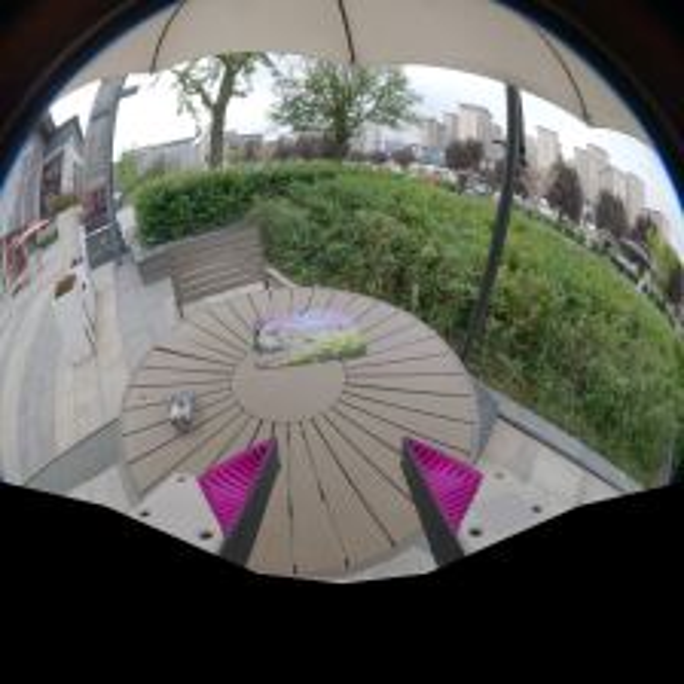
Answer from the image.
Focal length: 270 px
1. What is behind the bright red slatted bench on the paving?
The slatted bench is greyish brown rather than red, and there are green bushes behind it.
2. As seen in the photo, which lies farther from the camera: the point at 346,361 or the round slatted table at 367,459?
the point at 346,361
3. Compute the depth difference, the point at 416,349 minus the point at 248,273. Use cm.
-61 cm
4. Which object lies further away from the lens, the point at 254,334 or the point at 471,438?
the point at 254,334
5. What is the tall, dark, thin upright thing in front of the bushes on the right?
It is a dark pole.
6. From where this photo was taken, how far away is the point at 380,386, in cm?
55 cm
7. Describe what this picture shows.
A gripper with magenta ridged fingers reaches over a round slatted outdoor table holding a colourful flat item with a landscape picture and a small silvery object, with a bench, green bushes, trees and tall buildings beyond.
